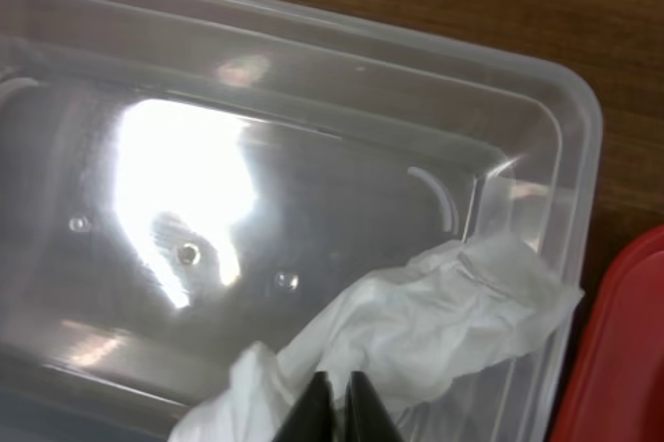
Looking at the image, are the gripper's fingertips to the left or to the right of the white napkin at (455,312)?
left
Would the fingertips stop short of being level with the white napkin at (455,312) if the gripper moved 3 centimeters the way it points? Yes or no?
No
